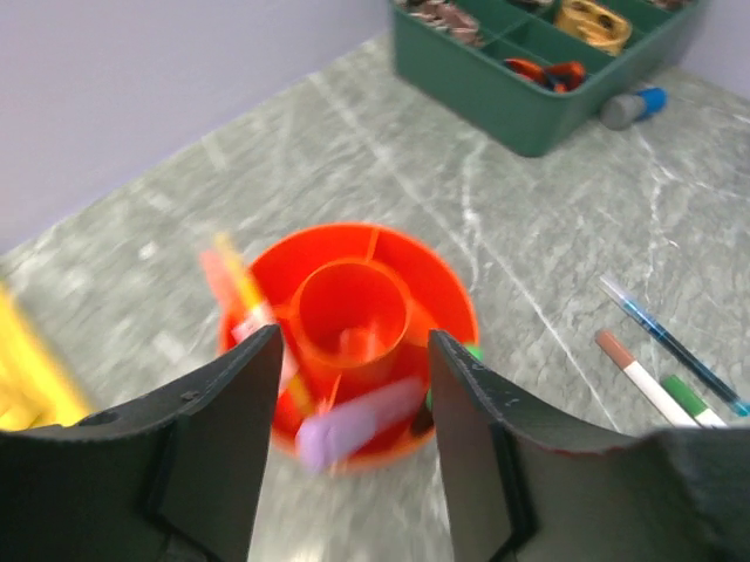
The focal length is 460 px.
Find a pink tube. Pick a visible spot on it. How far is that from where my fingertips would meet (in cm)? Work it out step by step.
Where the fingertips would meet: pixel (355, 338), depth ~ 14.9 cm
Pink tube: pixel (329, 436), depth ~ 21.4 cm
Forward = object depth - fingertip depth = 21.4 - 14.9 = 6.5 cm
Right of the fingertips ~ -1.4 cm
Down from the fingertips ~ 5.3 cm
Total distance = sqrt(forward**2 + right**2 + down**2) = sqrt(6.5**2 + (-1.4)**2 + 5.3**2) = 8.5 cm
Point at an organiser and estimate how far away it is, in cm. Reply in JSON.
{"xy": [527, 116], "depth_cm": 42.8}
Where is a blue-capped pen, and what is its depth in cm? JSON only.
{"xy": [611, 287], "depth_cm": 38.6}
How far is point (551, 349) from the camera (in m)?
0.36
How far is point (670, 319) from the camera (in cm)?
37.5
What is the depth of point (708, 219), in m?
0.43
